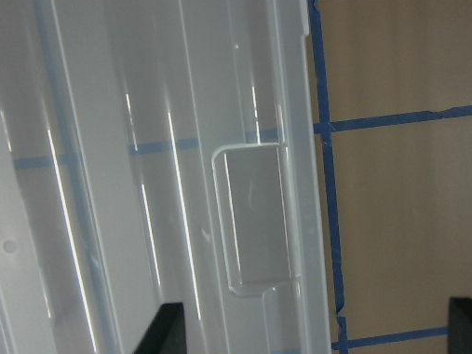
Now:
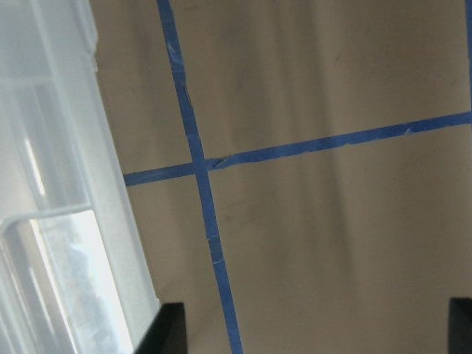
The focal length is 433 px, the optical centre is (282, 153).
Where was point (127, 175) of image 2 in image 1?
[15, 161]
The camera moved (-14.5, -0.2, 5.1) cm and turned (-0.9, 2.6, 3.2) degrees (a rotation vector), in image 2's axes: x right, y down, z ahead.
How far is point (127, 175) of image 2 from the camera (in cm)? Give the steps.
In image 1: (15, 161)
Lens distortion: small
Without the rotation = (15, 161) rotated by (0.9, -2.6, -3.2) degrees = (-12, 170)
Shift in x = -12 − 127 = -139 px
Pixels from centre = -12 − 282 = -294 px
Depth = (focal length × move right − pixels from centre × move ahead) / shift = (433 × (-14.5) − (-294) × 5.1) / (-139) = (-6278.5 − (-1499.4)) / (-139) = -4779.1 / (-139) = 34.4 cm
